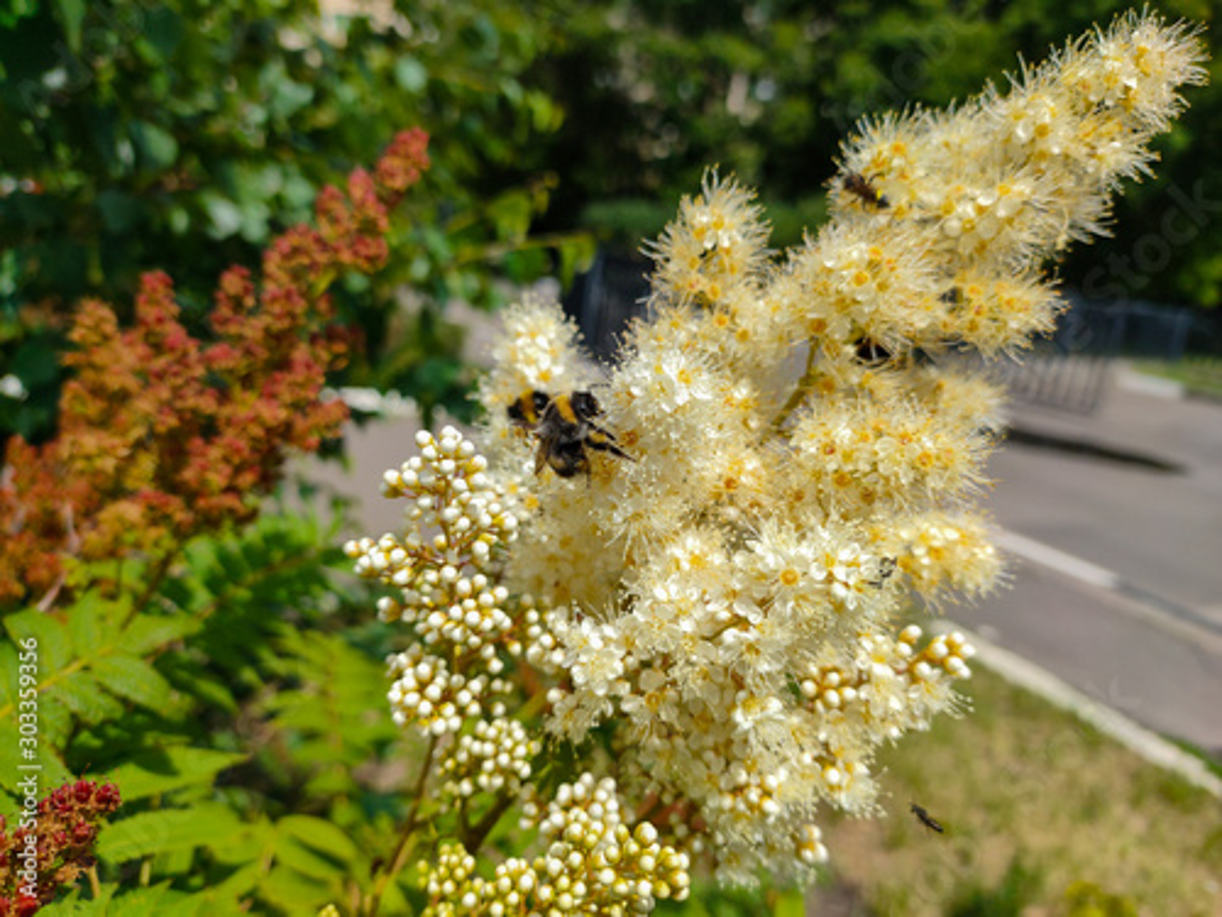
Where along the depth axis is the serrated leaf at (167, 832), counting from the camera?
22.4 centimetres
